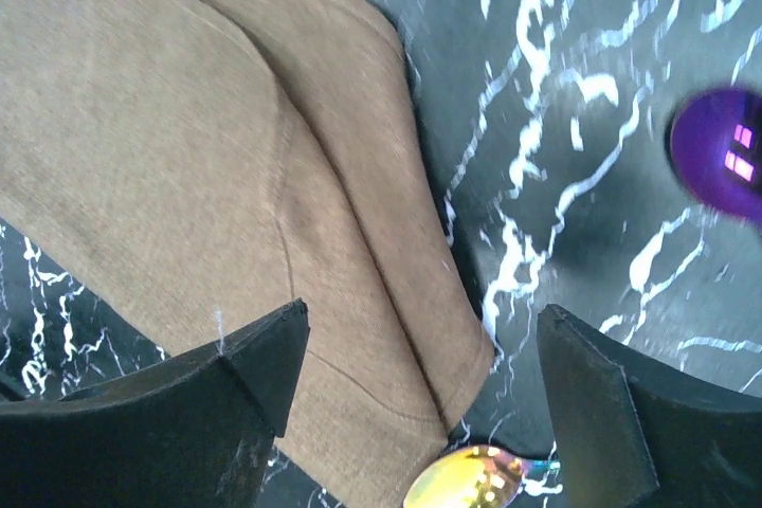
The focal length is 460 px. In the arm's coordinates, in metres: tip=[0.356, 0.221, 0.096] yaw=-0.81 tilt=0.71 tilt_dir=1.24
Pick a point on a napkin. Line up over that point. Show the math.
Napkin: pixel (205, 159)
Where the gripper would land: (488, 254)
Error right in the image ≈ -0.171 m
Error up in the image ≈ 0.044 m
Image right, in the arm's axes = (cos(yaw), sin(yaw)) = (cos(-0.81), sin(-0.81)) = (0.689, -0.724)
Image up, in the arm's axes = (-sin(yaw), cos(yaw)) = (0.724, 0.689)
Move = error right * image right + error up * image up = -0.171 * (0.689, -0.724) + 0.044 * (0.724, 0.689) = (-0.086, 0.154) m
Goal = tip + move = (0.356, 0.221) + (-0.086, 0.154) = (0.270, 0.375) m
Length of the move = sqrt((-0.086)^2 + 0.154^2) = 0.176 m
Lined up before the move (within 0.02 m)? 0.176 >= 0.02, so no
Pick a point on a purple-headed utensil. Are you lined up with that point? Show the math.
Purple-headed utensil: pixel (731, 153)
Where the gripper would land: (488, 254)
Error right in the image ≈ 0.098 m
Error up in the image ≈ 0.049 m
Image right, in the arm's axes = (cos(yaw), sin(yaw)) = (cos(-0.81), sin(-0.81)) = (0.689, -0.724)
Image up, in the arm's axes = (-sin(yaw), cos(yaw)) = (0.724, 0.689)
Move = error right * image right + error up * image up = 0.098 * (0.689, -0.724) + 0.049 * (0.724, 0.689) = (0.103, -0.037) m
Goal = tip + move = (0.356, 0.221) + (0.103, -0.037) = (0.459, 0.184) m
Length of the move = sqrt(0.103^2 + (-0.037)^2) = 0.109 m
Lined up (within 0.02 m)? 0.109 >= 0.02, so no
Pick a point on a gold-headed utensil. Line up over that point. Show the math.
Gold-headed utensil: pixel (465, 476)
Where the gripper would land: (488, 254)
Error right in the image ≈ -0.005 m
Error up in the image ≈ -0.118 m
Image right, in the arm's axes = (cos(yaw), sin(yaw)) = (cos(-0.81), sin(-0.81)) = (0.689, -0.724)
Image up, in the arm's axes = (-sin(yaw), cos(yaw)) = (0.724, 0.689)
Move = error right * image right + error up * image up = -0.005 * (0.689, -0.724) + (-0.118) * (0.724, 0.689) = (-0.089, -0.078) m
Goal = tip + move = (0.356, 0.221) + (-0.089, -0.078) = (0.267, 0.143) m
Length of the move = sqrt((-0.089)^2 + (-0.078)^2) = 0.118 m
Lined up before the move (within 0.02 m)? 0.118 >= 0.02, so no
